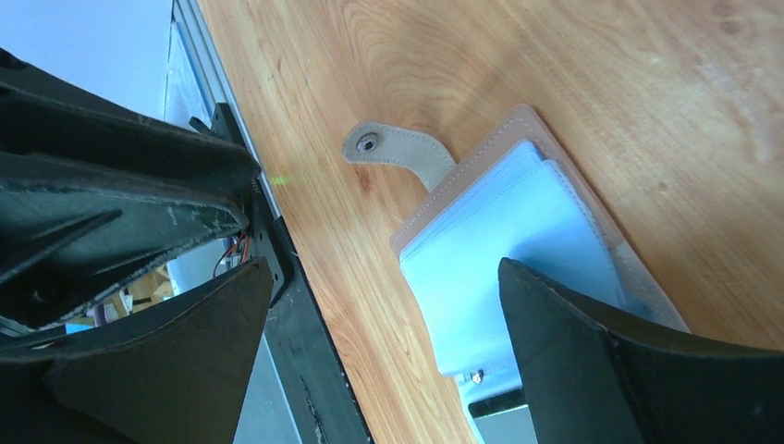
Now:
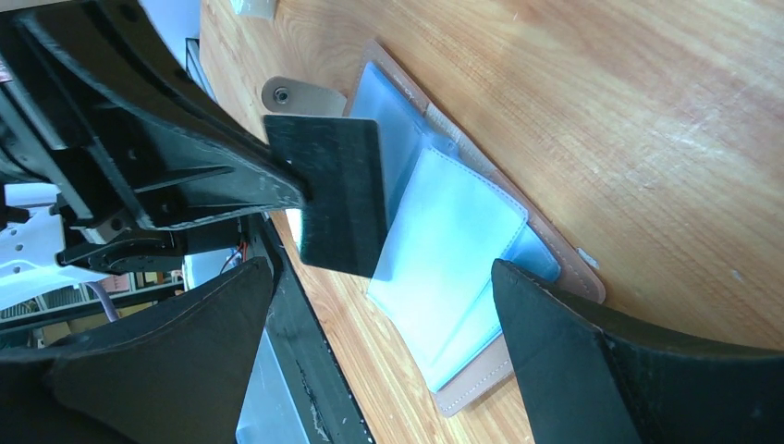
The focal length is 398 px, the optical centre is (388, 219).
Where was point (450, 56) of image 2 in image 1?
[628, 163]
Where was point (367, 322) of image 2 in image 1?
[408, 385]
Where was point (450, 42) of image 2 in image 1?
[634, 145]
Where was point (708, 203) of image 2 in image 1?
out of view
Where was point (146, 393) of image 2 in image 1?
on the gripper
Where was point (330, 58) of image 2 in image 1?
[409, 77]
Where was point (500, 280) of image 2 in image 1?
on the gripper
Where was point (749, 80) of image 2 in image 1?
out of view
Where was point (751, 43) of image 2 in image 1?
out of view
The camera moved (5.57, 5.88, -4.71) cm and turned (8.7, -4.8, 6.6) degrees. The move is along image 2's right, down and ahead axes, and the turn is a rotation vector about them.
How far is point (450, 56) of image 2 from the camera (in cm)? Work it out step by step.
Same point in image 1: (628, 163)
Lens distortion: small
With the camera's turn undone = (628, 163) rotated by (-8.7, 4.8, -6.6) degrees = (667, 192)
Parallax in x = 667 - 450 = 217 px
Pixels from centre = 667 - 388 = 279 px
Depth = (focal length * move right - pixels from centre * move ahead) / parallax = (398 * 5.57 - 279 * (-4.71)) / 217 = (2216.86 - (-1314.09)) / 217 = 3530.95 / 217 = 16.3 cm
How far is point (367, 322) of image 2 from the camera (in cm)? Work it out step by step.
Same point in image 1: (408, 385)
Lens distortion: small
With the camera's turn undone = (408, 385) rotated by (-8.7, 4.8, -6.6) degrees = (469, 458)
Parallax in y = 458 - 322 = 136 px
Pixels from centre = 458 - 219 = 239 px
Depth = (focal length * move down - pixels from centre * move ahead) / parallax = (398 * 5.88 - 239 * (-4.71)) / 136 = (2340.24 - (-1125.69)) / 136 = 3465.93 / 136 = 25.5 cm
